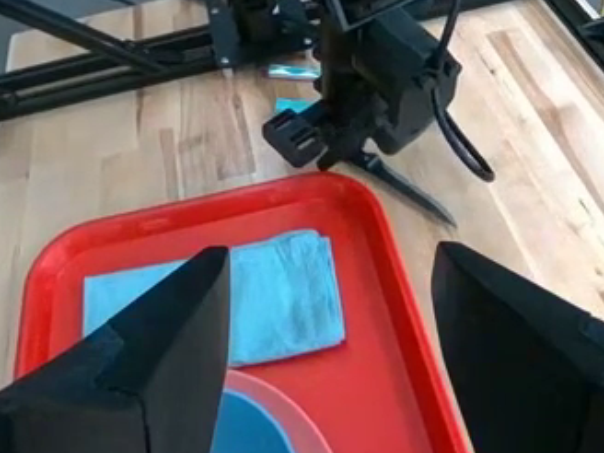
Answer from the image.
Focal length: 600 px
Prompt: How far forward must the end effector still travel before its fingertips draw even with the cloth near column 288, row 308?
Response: Around 35.3cm forward.

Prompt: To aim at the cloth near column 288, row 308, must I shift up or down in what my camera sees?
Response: The answer is down.

